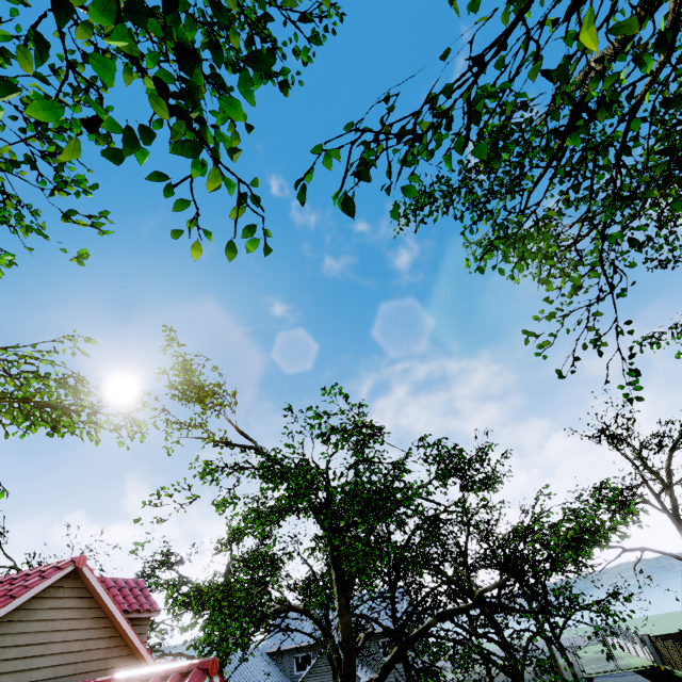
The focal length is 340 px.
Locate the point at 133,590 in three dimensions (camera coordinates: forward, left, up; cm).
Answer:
(1298, 789, -951)

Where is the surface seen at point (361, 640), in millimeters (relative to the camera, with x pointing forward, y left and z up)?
(9297, -567, -8178)

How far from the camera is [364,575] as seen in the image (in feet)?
26.4

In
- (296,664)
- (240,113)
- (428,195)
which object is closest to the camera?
(240,113)

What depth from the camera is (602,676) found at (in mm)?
33594

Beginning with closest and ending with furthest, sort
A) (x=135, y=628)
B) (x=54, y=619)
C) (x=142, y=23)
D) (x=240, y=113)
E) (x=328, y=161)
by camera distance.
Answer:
(x=142, y=23) < (x=240, y=113) < (x=328, y=161) < (x=54, y=619) < (x=135, y=628)

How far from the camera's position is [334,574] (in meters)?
10.0

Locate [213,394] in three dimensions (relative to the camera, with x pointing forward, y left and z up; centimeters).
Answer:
(1212, 453, -191)

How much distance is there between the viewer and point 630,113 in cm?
378

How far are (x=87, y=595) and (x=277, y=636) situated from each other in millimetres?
34913

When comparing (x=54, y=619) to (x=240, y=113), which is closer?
(x=240, y=113)

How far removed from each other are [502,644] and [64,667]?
11.8m

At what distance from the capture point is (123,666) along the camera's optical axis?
10914 mm

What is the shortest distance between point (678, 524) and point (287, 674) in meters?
36.7

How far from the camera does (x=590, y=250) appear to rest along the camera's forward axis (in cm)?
333

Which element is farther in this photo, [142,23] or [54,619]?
[54,619]

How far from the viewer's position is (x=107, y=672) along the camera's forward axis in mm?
10430

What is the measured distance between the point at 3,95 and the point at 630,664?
58107 millimetres

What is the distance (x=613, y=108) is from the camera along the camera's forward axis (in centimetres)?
259

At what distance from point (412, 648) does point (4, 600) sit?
1114 centimetres

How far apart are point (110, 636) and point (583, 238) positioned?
1155 inches

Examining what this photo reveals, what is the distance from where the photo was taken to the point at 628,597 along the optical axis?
7.96 meters

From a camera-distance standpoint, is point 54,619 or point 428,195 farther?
point 54,619
